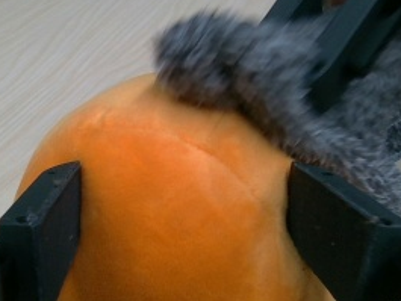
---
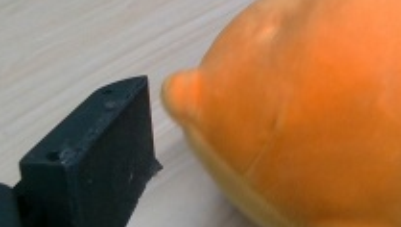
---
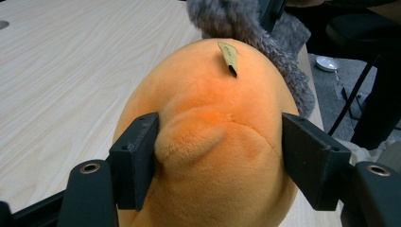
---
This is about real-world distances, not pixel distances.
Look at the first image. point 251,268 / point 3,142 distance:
0.226 metres
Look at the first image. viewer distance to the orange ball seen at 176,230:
0.080 metres
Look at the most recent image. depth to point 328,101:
1.258 metres
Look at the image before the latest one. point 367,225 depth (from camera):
0.136 metres
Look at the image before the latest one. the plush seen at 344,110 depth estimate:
0.127 metres
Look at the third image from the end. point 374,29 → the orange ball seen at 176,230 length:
0.083 metres
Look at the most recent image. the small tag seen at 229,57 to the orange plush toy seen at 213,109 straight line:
0.026 metres
